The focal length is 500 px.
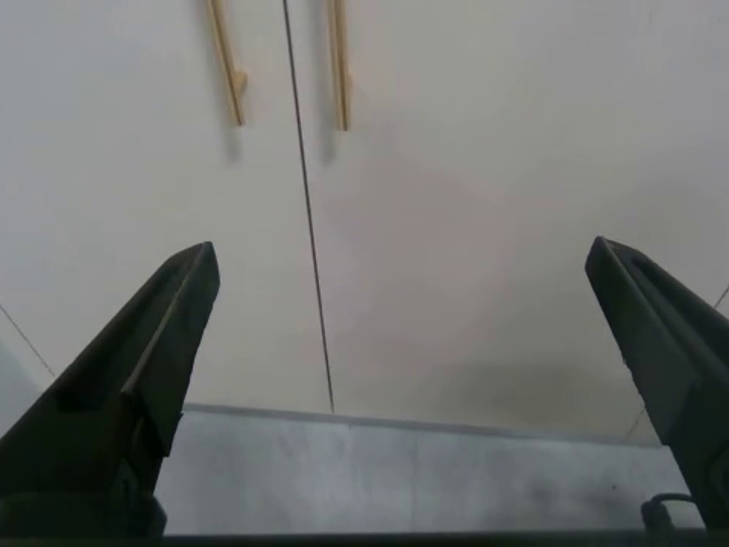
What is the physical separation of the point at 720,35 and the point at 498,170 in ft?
0.564

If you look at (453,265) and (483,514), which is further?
(483,514)

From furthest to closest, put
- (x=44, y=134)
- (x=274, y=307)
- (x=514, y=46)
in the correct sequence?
(x=274, y=307)
(x=44, y=134)
(x=514, y=46)

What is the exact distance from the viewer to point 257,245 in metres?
0.502

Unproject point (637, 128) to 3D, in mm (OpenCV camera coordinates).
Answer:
(212, -113, 379)

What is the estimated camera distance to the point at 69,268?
1.802 feet

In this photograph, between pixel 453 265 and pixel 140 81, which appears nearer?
pixel 140 81

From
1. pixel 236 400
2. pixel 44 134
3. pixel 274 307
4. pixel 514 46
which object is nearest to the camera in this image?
pixel 514 46

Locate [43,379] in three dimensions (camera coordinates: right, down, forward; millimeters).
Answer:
(-476, 156, 725)

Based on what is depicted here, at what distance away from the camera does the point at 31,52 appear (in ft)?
1.240

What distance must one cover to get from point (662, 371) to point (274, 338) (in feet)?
1.781

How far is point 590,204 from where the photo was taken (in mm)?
432

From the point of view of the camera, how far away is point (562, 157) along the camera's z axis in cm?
40.2

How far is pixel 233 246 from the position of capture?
506 mm

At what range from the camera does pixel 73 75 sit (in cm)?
38.9

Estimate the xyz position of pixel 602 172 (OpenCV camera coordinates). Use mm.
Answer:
(199, -85, 409)

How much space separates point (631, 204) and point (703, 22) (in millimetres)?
150

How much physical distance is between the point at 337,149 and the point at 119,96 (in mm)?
181

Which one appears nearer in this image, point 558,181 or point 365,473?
point 558,181

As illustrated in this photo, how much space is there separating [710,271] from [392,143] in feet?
1.110

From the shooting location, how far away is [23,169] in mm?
459

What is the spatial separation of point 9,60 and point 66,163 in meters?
0.093

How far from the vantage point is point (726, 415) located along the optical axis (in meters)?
0.078
